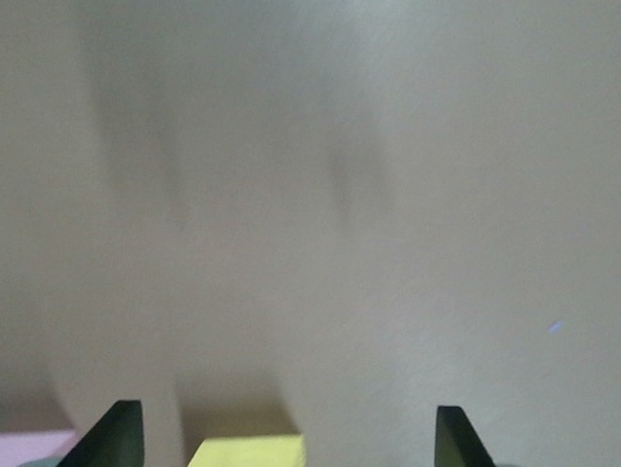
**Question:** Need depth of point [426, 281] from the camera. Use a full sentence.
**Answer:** From where the picture was taken, point [426, 281] is about 29.7 centimeters away.

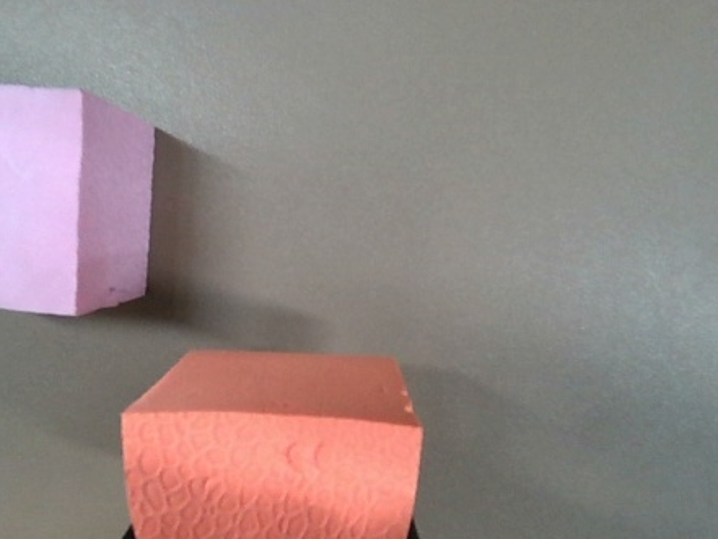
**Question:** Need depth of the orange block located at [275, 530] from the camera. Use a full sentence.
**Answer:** From where the picture was taken, the orange block located at [275, 530] is about 12.1 centimeters away.

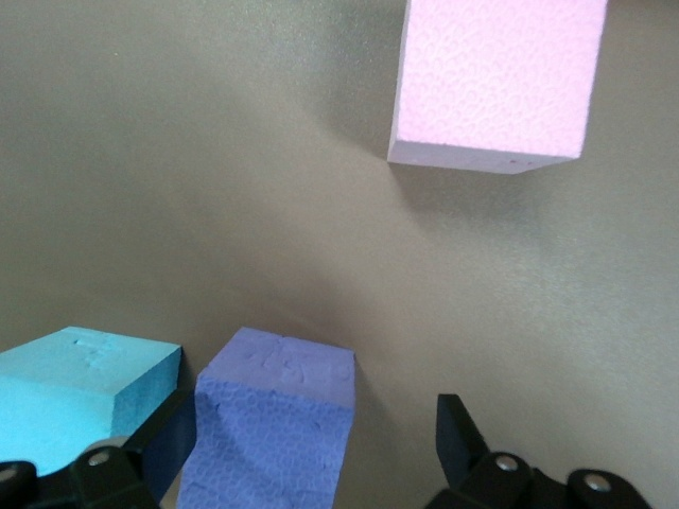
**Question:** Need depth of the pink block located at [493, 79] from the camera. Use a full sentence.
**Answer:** From where the picture was taken, the pink block located at [493, 79] is about 12.7 centimeters away.

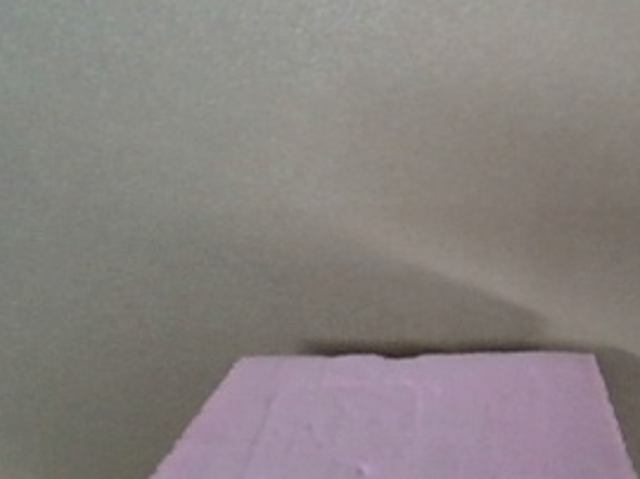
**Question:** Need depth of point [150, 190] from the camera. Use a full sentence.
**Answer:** From where the picture was taken, point [150, 190] is about 18.3 centimeters away.

